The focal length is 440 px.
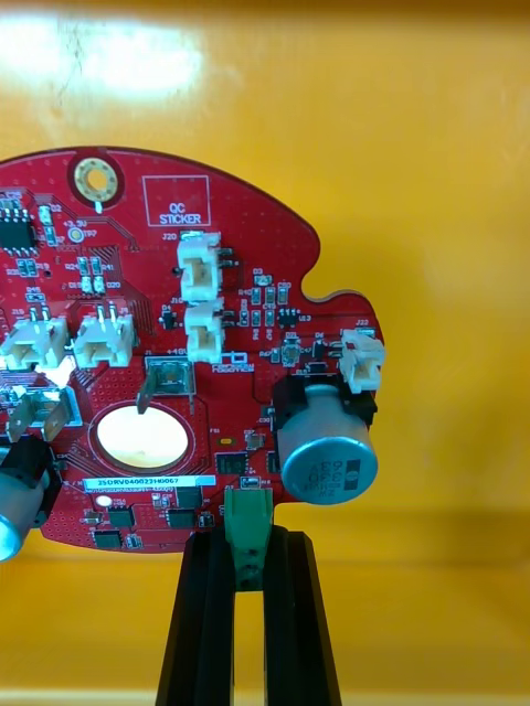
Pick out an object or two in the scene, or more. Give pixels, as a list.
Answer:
- round red circuit board (166, 364)

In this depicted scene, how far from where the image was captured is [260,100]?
150 mm

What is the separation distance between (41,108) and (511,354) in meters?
0.213

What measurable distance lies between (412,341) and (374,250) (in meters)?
0.045

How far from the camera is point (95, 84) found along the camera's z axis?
0.149 metres

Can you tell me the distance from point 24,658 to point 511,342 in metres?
0.272

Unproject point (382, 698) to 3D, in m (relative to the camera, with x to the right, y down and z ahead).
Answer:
(0.059, 0.164, 0.196)

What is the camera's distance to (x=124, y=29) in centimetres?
14.2

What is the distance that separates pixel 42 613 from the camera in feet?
0.738

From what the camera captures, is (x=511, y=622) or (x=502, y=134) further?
(x=511, y=622)

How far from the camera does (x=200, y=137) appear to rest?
15.6 cm

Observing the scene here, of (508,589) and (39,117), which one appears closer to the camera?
(39,117)

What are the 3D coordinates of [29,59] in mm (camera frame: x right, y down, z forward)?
(-76, -96, 146)

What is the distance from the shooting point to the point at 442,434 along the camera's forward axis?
0.688 feet

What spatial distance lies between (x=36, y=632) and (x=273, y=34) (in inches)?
11.25

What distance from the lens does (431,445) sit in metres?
0.212

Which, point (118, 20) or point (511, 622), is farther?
point (511, 622)

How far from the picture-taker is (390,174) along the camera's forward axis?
0.526ft
